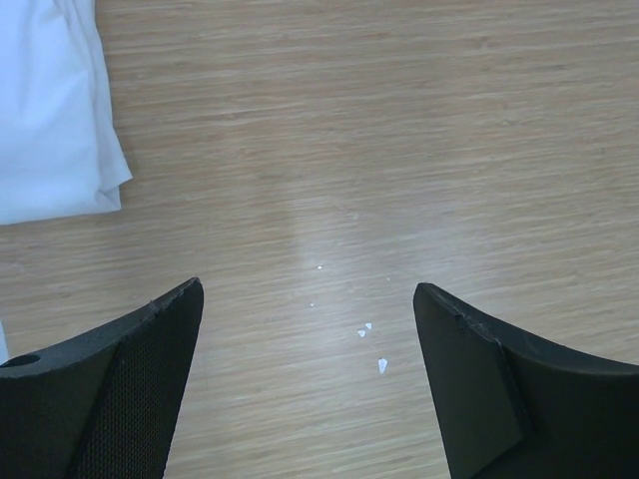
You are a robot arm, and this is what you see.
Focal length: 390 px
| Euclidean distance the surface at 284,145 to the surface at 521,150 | 25cm. |
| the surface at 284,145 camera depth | 37cm. |
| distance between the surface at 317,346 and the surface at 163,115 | 26cm. |
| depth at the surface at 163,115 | 35cm. |
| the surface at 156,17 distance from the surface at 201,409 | 37cm. |
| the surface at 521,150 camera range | 41cm. |
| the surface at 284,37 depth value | 36cm. |
